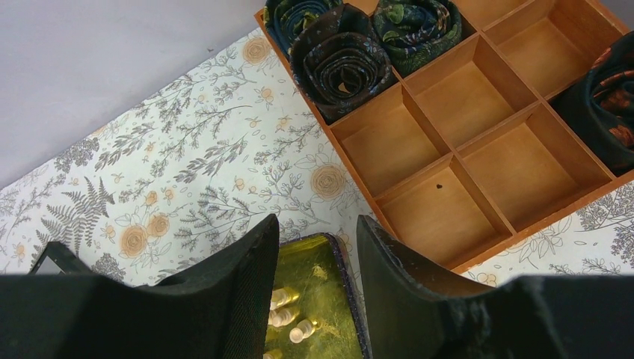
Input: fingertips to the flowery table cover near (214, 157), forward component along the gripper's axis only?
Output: 20.0 cm ahead.
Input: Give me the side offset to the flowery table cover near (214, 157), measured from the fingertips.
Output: Around 13.0 cm to the left.
